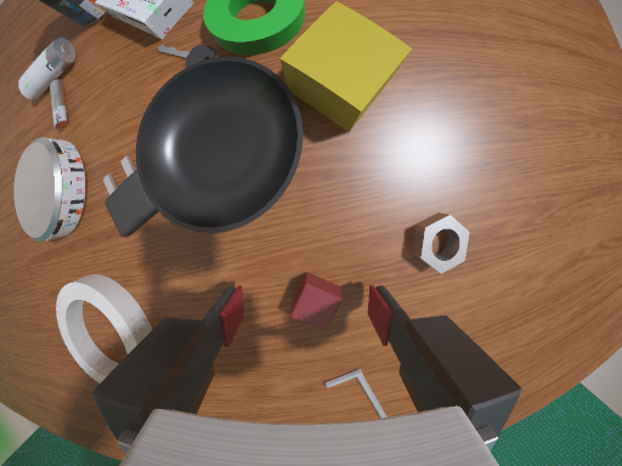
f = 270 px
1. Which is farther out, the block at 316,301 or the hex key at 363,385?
the hex key
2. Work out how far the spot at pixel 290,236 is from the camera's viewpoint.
about 16.9 centimeters
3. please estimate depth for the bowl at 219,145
about 15.6 centimeters
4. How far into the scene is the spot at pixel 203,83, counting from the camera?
about 14.3 centimeters
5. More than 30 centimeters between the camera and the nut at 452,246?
no
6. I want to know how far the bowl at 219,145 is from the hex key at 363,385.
about 19.9 centimeters
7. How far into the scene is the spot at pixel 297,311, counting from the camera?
about 15.2 centimeters
